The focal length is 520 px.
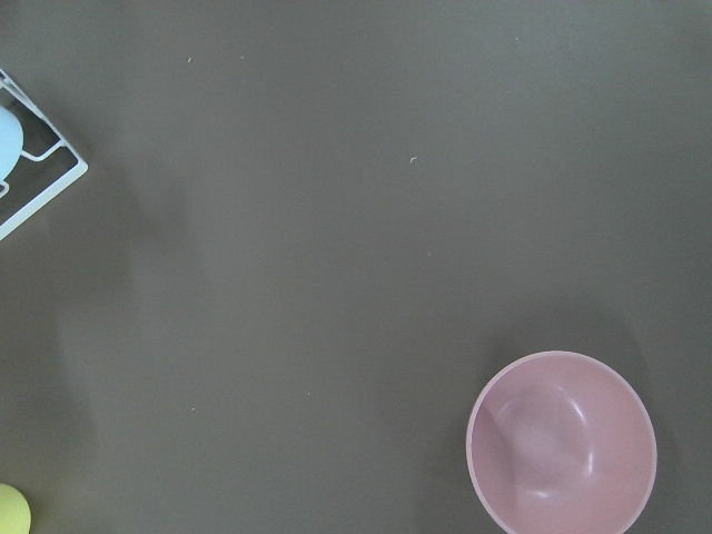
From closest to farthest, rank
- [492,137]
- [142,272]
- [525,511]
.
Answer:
[525,511]
[142,272]
[492,137]

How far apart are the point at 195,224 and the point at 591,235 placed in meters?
0.333

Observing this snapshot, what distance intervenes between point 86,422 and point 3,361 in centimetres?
8.1

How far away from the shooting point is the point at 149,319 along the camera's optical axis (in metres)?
0.411

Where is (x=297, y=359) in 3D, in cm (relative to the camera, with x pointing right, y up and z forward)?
(-4.7, -7.1, 41.0)

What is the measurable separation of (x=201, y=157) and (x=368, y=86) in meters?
0.157

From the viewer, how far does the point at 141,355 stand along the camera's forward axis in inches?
15.96

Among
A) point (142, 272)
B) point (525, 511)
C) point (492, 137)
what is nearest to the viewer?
point (525, 511)

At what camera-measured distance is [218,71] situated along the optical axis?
1.479ft

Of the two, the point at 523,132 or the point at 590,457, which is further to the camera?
the point at 523,132

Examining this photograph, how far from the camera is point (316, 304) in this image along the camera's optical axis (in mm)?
419

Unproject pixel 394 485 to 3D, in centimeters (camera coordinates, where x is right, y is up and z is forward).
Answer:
(2.9, -16.6, 39.8)

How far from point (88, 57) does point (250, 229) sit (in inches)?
8.31

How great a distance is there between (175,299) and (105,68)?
0.214 meters

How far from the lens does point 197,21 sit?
45.8cm

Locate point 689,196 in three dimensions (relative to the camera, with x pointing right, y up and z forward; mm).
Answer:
(290, 64, 451)

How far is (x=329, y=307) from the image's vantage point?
41.9 centimetres

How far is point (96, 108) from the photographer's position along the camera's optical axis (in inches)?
17.32

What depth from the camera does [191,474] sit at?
39.1 centimetres

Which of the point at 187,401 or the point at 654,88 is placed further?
the point at 654,88

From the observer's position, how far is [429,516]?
39.6cm

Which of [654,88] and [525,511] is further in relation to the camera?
[654,88]

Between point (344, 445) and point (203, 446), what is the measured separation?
0.354 feet
